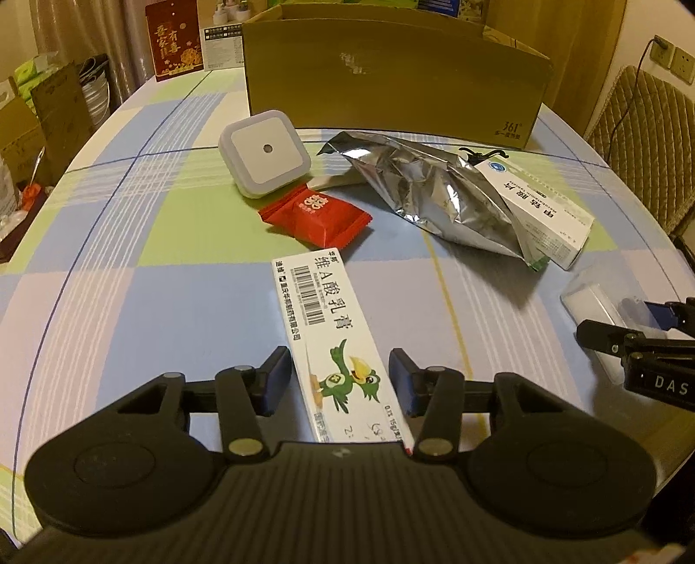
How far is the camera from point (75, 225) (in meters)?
0.23

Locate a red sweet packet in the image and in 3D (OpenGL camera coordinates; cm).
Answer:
[315,213], at (-1.7, 4.2, -21.2)

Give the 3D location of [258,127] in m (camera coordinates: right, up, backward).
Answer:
(-0.067, 0.120, -0.237)

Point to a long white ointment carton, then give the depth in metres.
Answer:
(335,342), 0.149 metres

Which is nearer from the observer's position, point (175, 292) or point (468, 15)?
point (175, 292)

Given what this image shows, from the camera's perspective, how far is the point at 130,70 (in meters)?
1.07

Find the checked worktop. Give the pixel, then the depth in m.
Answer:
(174, 278), 0.202 m

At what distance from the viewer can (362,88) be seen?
0.29 metres

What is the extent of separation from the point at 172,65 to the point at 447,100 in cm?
51.4

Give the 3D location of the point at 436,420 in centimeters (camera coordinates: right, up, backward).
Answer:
(2.3, -3.5, -7.1)

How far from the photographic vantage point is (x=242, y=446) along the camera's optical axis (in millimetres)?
61

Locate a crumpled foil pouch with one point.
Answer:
[438,191]

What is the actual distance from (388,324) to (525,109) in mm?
311

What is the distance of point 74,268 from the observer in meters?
0.20

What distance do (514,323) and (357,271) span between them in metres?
0.11

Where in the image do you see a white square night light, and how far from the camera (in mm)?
[265, 152], 239 mm

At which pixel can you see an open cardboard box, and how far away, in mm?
(391, 82), 288 mm

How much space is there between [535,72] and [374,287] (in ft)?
1.01

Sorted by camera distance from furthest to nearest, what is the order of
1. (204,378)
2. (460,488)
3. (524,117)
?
1. (524,117)
2. (204,378)
3. (460,488)

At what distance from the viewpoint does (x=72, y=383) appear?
144mm

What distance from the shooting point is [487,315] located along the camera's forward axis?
7.59 inches

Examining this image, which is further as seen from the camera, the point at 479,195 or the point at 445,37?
the point at 445,37

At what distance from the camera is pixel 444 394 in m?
0.09
